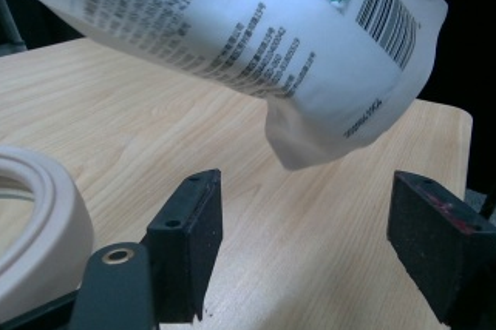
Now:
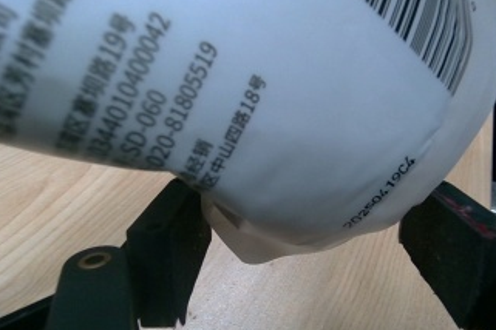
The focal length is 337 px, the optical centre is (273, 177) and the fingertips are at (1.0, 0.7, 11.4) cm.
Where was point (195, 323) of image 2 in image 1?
[211, 319]
